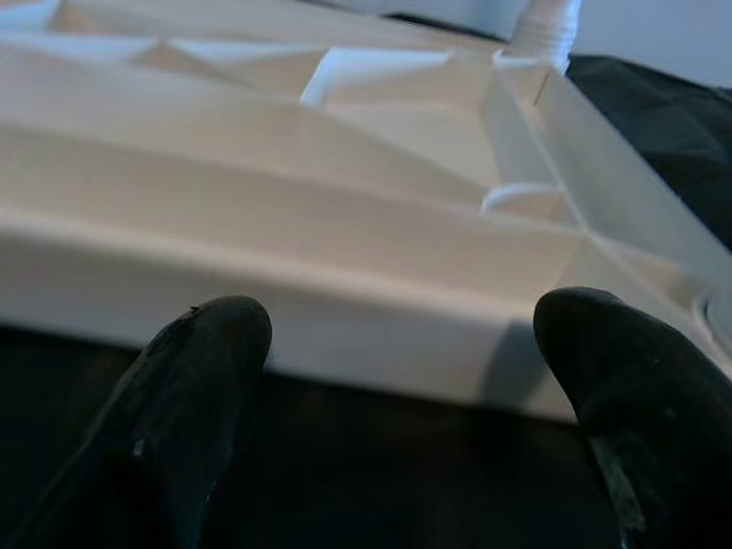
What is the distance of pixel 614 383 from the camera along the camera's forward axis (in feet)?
0.245

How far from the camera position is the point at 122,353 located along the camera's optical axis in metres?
0.115

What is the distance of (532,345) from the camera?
0.109m

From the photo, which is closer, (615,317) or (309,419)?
(615,317)

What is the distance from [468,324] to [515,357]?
0.014m

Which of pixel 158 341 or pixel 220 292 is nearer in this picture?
pixel 158 341

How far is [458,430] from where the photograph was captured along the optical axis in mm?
121

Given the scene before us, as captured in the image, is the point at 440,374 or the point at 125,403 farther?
the point at 440,374

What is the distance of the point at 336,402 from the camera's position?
0.121 meters

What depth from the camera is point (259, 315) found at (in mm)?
95

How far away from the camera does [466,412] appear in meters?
0.124

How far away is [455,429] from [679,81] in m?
0.605

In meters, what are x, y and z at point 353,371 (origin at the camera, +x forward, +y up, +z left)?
(0.119, -0.026, 0.003)

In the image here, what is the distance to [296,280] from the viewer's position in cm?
10.7

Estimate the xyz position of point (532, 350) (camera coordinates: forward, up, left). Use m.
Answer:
(0.109, -0.019, -0.039)

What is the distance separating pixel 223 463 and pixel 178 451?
0.078ft

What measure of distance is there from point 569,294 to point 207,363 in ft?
0.218

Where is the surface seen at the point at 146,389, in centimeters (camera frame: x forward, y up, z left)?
(6.1, -1.6, 2.9)

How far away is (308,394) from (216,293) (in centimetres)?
3.6

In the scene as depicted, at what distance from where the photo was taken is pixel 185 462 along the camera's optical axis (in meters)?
0.066

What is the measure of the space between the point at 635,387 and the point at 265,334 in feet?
0.221
